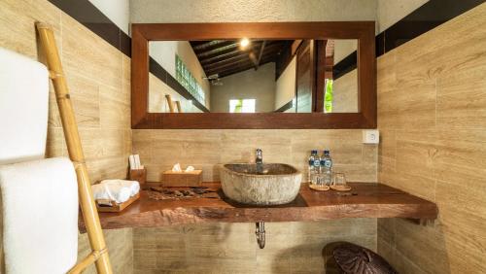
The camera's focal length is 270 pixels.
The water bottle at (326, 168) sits 1.67 m from the camera.
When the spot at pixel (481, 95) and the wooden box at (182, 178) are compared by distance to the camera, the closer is the spot at pixel (481, 95).
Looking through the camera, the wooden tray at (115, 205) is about 1.18 m away.
